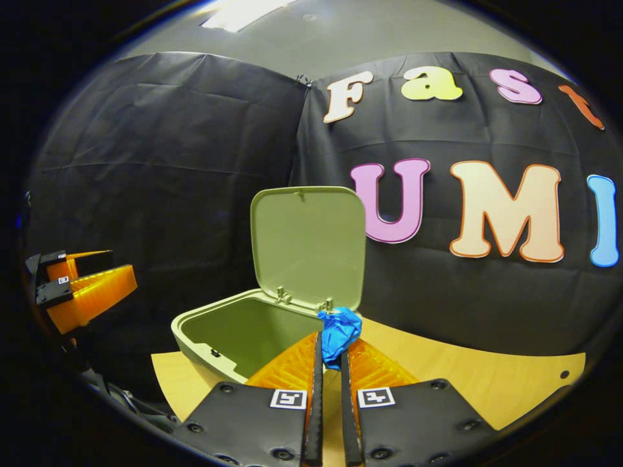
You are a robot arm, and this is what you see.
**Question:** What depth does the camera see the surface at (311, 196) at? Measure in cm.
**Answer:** ~27.4 cm.

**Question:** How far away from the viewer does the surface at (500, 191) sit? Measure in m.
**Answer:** ~0.393 m.

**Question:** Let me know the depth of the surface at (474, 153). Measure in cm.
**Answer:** ~44.0 cm.

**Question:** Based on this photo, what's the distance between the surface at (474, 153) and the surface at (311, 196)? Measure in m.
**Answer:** ~0.535 m.

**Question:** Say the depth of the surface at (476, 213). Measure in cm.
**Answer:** ~45.4 cm.

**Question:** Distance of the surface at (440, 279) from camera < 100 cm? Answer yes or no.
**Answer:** Yes.

